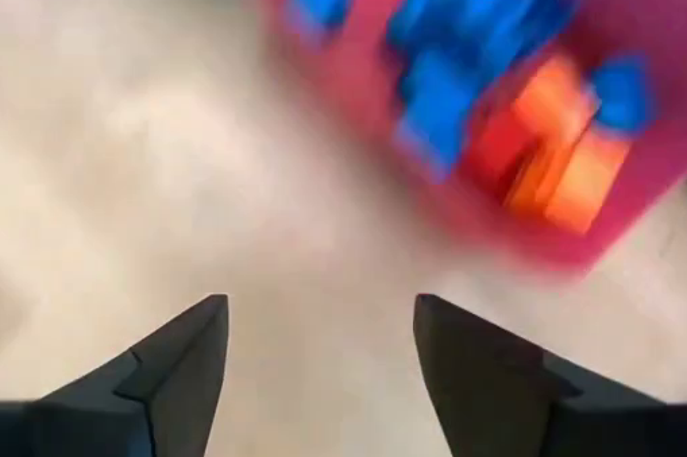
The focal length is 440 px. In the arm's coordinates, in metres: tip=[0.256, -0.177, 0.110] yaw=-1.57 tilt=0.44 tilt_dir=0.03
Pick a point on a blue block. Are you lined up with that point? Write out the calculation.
Blue block: pixel (618, 78)
Where the gripper would land: (304, 290)
Gap right in the image ≈ 0.143 m
Gap up in the image ≈ 0.098 m
Image right, in the arm's axes = (cos(yaw), sin(yaw)) = (cos(-1.57), sin(-1.57)) = (0.001, -1.000)
Image up, in the arm's axes = (-sin(yaw), cos(yaw)) = (1.000, 0.001)
Move = gap right × image right + gap up × image up = 0.143 × (0.001, -1.000) + 0.098 × (1.000, 0.001) = (0.098, -0.143) m
New position = tip + move = (0.256, -0.177) + (0.098, -0.143) = (0.354, -0.320) m
Distance to move = √(0.098² + (-0.143)²) = 0.173 m
Lined up (within 0.02 m)? 0.173 ≥ 0.02, so no
